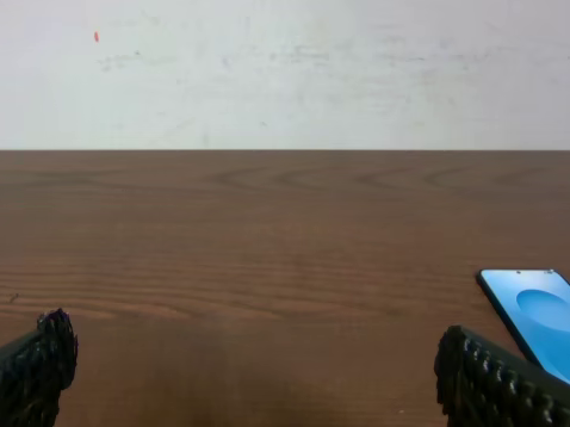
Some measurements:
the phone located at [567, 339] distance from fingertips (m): 0.315
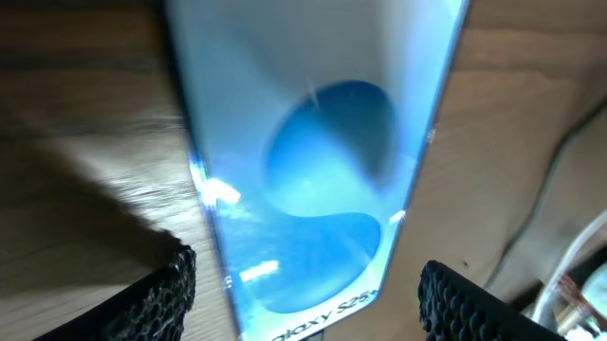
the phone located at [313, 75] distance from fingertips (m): 0.061
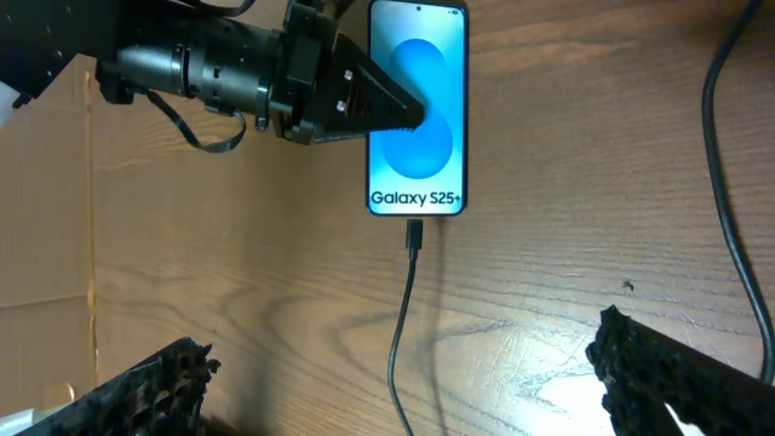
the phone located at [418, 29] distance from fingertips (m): 0.263
